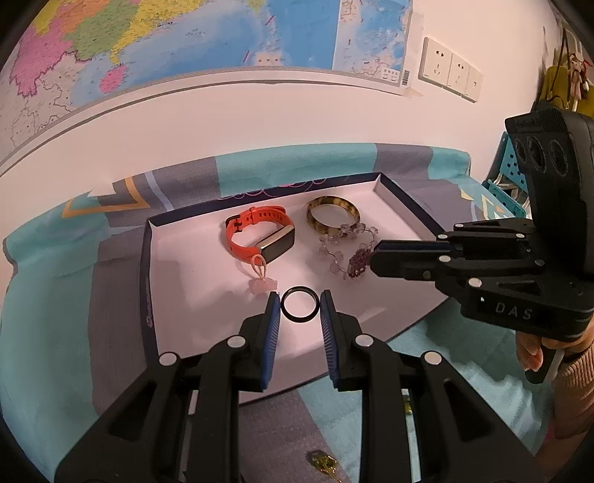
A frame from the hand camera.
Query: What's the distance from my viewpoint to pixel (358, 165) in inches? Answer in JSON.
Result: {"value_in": 13.6}
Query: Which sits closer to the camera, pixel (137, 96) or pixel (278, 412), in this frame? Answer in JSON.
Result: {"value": "pixel (278, 412)"}
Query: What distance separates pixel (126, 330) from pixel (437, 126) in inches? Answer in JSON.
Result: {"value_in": 23.4}
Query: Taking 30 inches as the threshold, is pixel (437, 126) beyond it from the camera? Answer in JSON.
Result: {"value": false}
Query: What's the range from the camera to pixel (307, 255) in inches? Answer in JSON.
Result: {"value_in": 8.5}
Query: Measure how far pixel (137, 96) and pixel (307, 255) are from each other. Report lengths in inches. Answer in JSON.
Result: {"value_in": 10.3}
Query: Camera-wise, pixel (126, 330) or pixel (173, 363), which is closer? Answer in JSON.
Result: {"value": "pixel (173, 363)"}
